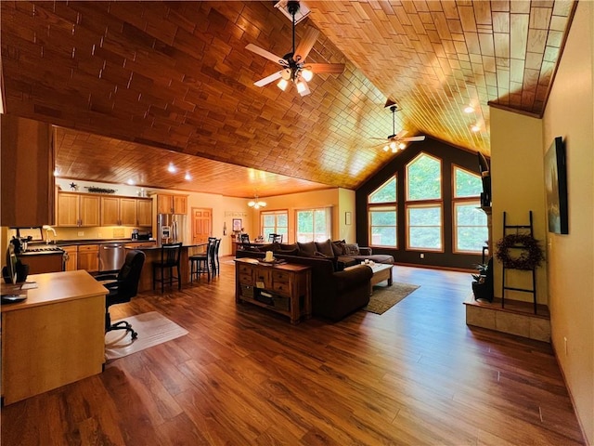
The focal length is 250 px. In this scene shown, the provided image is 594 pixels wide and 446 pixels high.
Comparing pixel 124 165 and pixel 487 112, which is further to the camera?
pixel 124 165

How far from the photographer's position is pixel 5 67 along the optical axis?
266 cm

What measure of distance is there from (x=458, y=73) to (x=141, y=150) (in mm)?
5234

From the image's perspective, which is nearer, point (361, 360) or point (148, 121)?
point (361, 360)

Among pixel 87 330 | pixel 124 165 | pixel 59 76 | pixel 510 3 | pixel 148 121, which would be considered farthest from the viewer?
pixel 124 165

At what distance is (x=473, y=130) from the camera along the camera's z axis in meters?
5.04

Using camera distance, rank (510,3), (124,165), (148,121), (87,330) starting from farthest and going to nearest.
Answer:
1. (124,165)
2. (148,121)
3. (87,330)
4. (510,3)

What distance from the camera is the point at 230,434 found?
162cm

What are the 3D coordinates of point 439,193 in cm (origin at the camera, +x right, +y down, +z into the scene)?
(437, -90, 757)

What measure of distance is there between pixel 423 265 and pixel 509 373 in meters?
5.92

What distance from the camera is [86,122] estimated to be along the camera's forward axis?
3559 mm

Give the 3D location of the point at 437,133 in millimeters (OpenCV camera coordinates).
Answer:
(3818, -2432, 6703)

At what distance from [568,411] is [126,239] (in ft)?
30.4

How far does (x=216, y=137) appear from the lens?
4727mm

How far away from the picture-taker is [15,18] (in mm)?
2350

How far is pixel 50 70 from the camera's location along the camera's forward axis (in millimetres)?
2816

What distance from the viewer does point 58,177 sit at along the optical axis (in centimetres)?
640

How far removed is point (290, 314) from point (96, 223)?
668cm

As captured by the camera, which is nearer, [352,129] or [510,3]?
[510,3]

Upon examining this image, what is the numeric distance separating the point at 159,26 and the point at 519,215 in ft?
16.3

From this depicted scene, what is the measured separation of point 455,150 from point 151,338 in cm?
840

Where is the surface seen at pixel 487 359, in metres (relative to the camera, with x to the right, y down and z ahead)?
(1.91, 1.36, 2.47)

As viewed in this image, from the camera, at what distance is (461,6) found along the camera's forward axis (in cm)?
211
